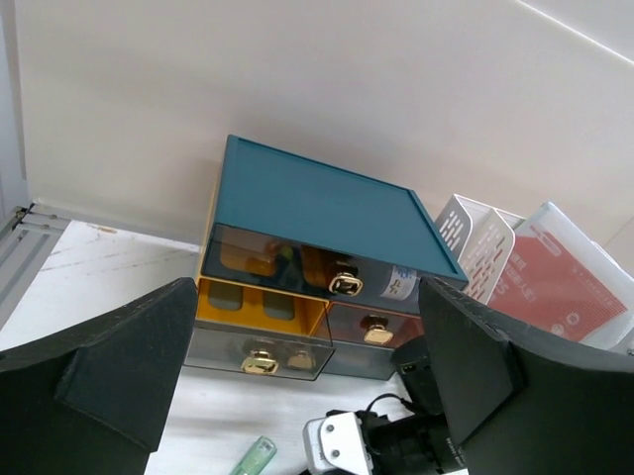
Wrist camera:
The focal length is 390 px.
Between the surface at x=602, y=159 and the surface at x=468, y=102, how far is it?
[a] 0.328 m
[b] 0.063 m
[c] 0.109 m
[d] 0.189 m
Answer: [a] 0.328 m
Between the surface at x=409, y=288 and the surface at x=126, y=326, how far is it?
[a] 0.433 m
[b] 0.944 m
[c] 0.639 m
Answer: [a] 0.433 m
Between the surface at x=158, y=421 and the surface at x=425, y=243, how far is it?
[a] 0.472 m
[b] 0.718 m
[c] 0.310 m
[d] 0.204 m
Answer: [a] 0.472 m
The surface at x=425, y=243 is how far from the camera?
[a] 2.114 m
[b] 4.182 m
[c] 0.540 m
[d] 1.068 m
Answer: [c] 0.540 m
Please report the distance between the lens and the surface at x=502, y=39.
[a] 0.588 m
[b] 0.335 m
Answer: [a] 0.588 m
